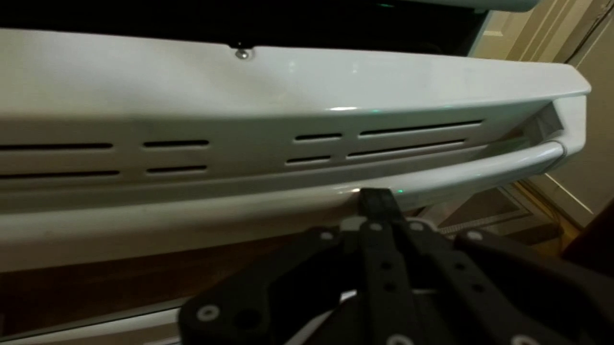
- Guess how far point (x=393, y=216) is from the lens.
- Looks like 13.9 cm.
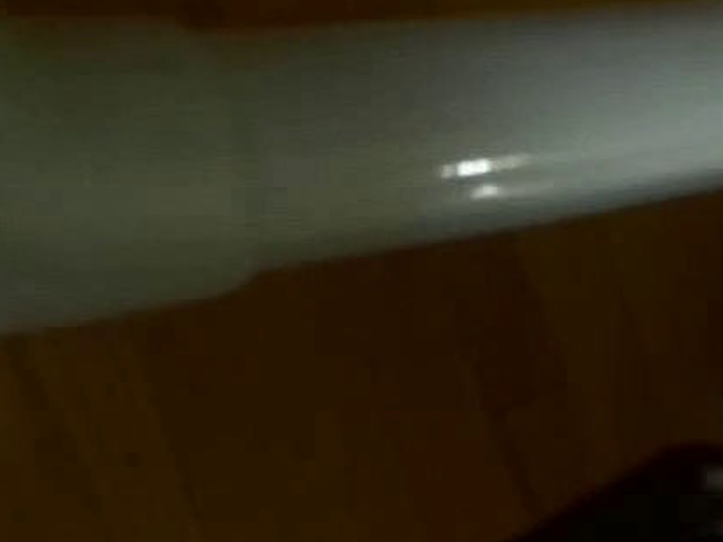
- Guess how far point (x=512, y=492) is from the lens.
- Looks like 78.8 cm.
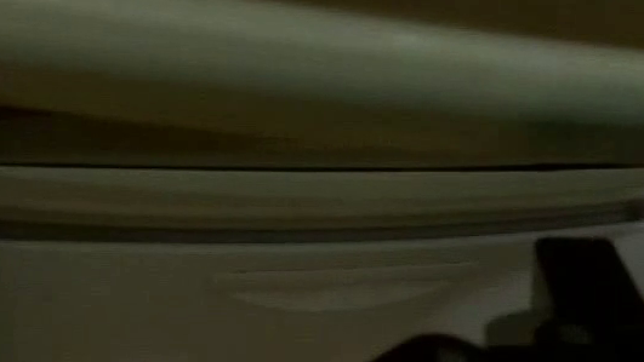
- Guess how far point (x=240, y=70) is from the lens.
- Looks like 12.0 cm.
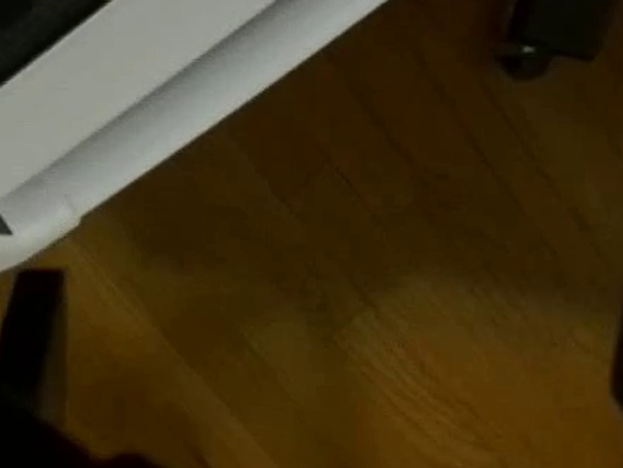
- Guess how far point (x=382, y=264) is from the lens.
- Looks like 105.0 cm.
